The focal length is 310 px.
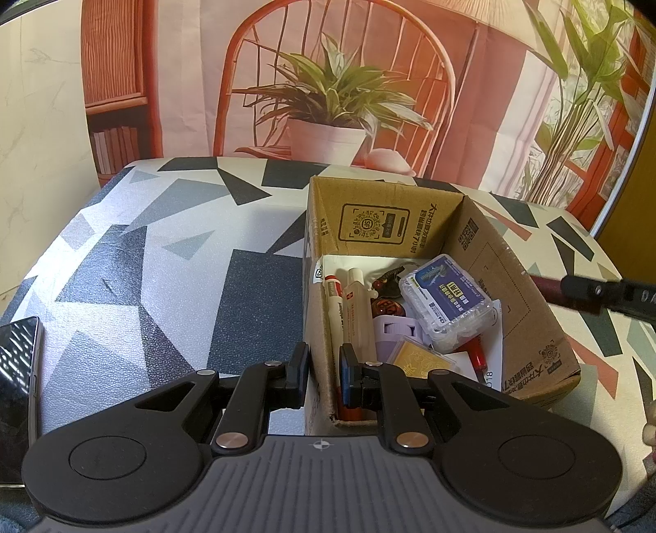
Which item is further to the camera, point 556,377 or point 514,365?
point 514,365

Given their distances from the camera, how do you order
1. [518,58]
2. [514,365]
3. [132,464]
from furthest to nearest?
[518,58], [514,365], [132,464]

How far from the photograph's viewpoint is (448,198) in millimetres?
260

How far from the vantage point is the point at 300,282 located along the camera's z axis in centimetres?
29.6

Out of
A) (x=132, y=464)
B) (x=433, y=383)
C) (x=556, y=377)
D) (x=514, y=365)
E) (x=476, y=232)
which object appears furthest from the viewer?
(x=476, y=232)

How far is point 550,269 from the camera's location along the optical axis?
1.224 feet

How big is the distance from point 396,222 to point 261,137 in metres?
0.341

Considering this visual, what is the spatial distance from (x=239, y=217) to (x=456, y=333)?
0.282 m

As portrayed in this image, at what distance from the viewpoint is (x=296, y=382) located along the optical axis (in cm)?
9.7

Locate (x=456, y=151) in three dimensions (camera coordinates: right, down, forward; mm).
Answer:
(251, -233, 505)

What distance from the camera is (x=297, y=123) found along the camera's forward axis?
1.569 feet

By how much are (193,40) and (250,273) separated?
41.4cm

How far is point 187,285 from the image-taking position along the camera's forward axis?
274mm

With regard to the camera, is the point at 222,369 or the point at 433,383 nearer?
the point at 433,383

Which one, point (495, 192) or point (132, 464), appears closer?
point (132, 464)

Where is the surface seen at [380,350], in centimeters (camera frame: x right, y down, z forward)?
(4.0, 5.1, 20.4)

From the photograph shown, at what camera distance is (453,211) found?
0.268m

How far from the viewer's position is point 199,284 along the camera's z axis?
0.277 m

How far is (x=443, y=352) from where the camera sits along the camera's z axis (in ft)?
0.677

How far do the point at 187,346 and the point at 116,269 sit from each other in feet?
0.448

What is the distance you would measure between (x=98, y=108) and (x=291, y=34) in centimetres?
39.9

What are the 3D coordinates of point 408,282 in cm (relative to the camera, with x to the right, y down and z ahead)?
(7.3, 0.6, 25.2)

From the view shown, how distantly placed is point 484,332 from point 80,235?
46.1 centimetres
